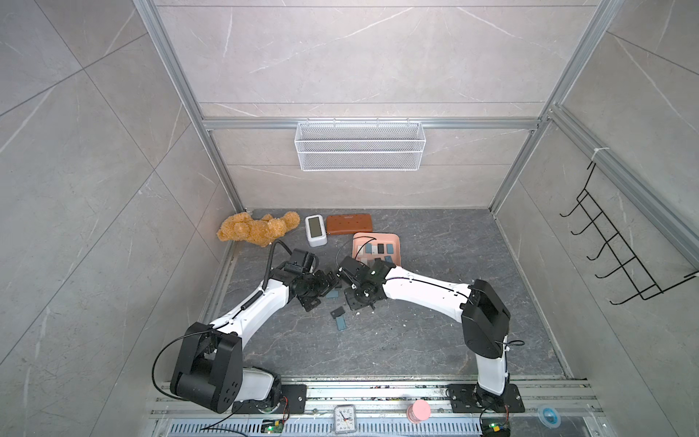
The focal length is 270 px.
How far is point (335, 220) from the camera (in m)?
1.16
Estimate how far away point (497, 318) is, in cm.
51.2
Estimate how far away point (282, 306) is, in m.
0.61
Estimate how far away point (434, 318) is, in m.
0.91
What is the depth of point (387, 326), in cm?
88.9
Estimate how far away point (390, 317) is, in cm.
91.2
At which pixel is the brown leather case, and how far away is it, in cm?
(336, 224), 114.8 cm
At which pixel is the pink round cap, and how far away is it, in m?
(419, 411), 0.653 m
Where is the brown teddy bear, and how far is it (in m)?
(263, 231), 1.007 m
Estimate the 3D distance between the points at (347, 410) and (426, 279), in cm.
44.9
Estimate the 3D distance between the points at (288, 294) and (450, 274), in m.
0.66
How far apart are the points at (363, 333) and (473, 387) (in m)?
0.35
